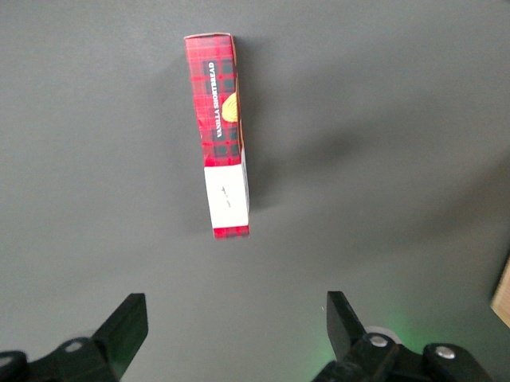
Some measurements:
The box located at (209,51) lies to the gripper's left.
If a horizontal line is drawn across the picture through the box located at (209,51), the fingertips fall below it.
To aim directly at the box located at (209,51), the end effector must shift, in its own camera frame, up.
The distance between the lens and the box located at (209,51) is 10.5 inches.
